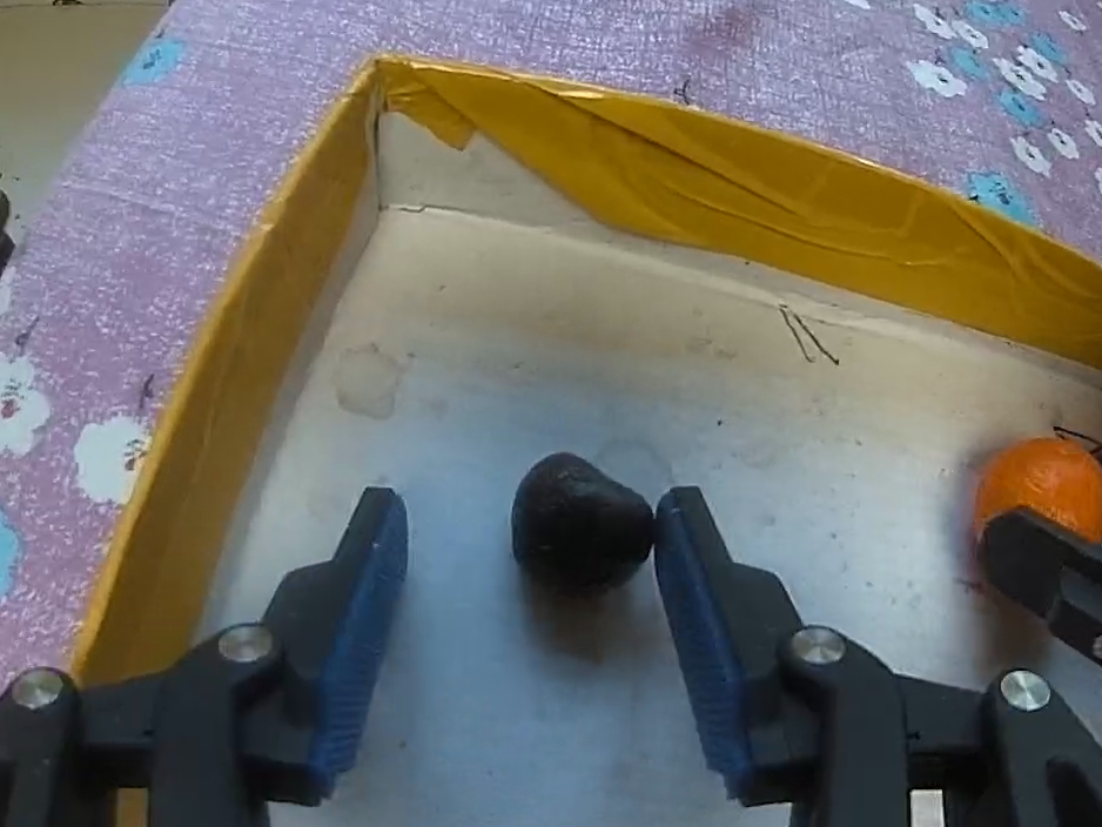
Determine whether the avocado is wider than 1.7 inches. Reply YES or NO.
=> NO
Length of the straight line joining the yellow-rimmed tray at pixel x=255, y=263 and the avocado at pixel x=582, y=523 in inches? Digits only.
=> 2.7
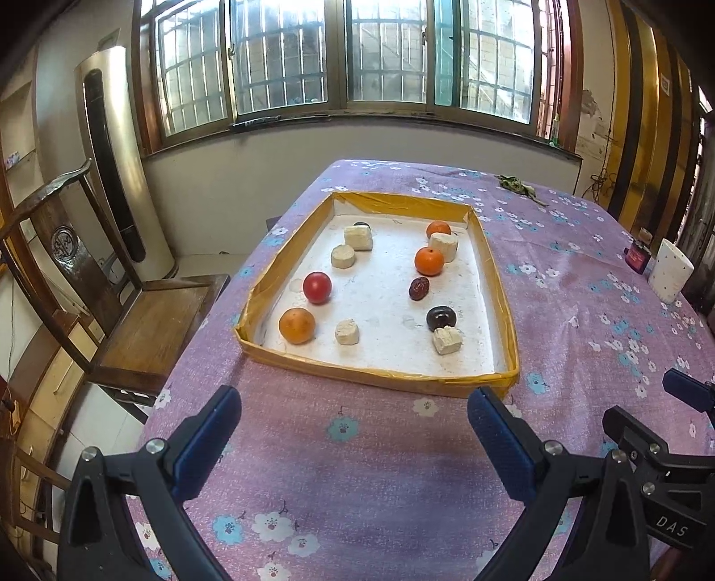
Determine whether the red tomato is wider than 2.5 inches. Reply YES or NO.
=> NO
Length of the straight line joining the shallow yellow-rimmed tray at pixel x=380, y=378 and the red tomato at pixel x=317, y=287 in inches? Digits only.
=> 4.8
